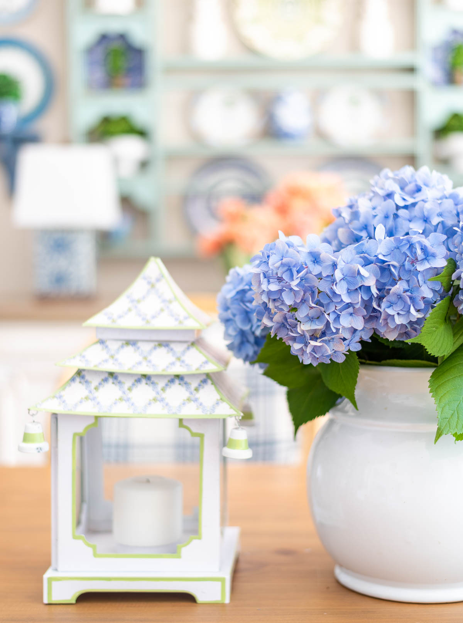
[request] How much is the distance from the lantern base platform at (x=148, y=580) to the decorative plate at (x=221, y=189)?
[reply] 2.09 meters
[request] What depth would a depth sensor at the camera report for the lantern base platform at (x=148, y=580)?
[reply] 1.34 meters
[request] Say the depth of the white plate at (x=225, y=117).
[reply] 3.33 meters
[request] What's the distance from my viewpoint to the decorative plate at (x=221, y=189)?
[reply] 3.33 meters
